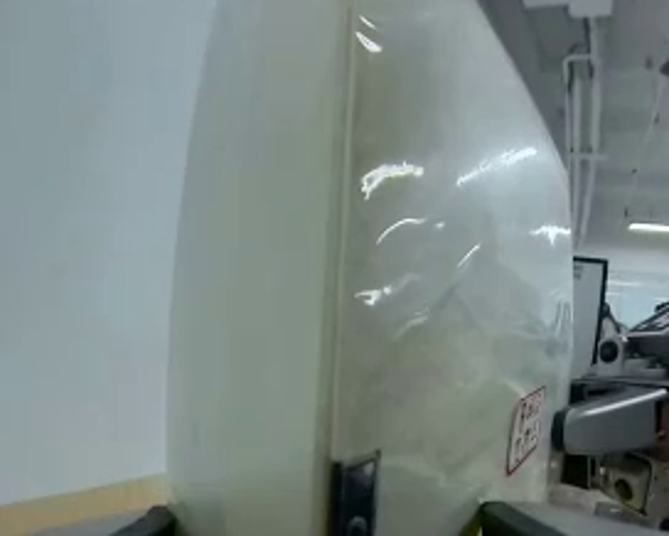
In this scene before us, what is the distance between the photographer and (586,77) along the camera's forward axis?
2.223 meters

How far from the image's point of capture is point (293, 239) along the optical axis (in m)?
0.092

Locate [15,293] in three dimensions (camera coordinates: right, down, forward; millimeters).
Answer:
(-280, 13, 272)

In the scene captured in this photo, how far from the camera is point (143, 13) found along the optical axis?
35.5cm

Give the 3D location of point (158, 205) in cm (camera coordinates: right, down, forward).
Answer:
(-19.2, -7.2, 39.1)

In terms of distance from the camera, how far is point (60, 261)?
1.004 feet

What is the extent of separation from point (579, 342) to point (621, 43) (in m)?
2.969

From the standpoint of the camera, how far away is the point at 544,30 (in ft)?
7.518

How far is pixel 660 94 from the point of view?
2539mm

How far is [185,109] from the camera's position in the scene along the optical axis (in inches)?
16.26

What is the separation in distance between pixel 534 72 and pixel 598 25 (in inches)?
31.07

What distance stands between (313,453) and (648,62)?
153.64 inches

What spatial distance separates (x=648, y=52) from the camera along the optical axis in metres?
2.293

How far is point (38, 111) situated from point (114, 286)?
0.597 ft

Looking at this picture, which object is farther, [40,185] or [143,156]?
[143,156]

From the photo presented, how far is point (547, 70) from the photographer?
2.704m

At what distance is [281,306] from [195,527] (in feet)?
0.236

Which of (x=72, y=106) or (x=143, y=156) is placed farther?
(x=143, y=156)

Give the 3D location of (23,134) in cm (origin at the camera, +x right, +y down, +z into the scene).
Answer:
(-27.3, -12.8, 27.3)

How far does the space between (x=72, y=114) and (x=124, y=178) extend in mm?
81
